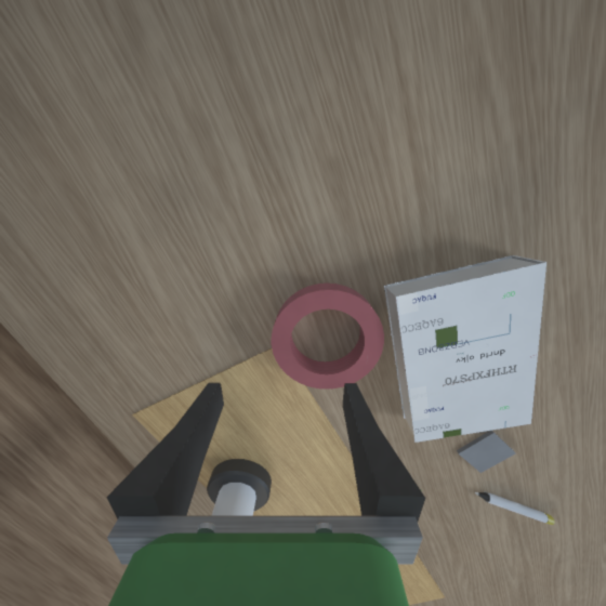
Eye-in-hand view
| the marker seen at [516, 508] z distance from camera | 34.5 cm. |
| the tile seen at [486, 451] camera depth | 31.5 cm. |
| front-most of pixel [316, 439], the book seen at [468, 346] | The book seen at [468, 346]. |
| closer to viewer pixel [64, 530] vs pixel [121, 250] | Pixel [121, 250]. |
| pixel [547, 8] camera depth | 16.8 cm. |
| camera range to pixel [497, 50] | 17.7 cm. |
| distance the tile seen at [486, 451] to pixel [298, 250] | 36.5 cm. |
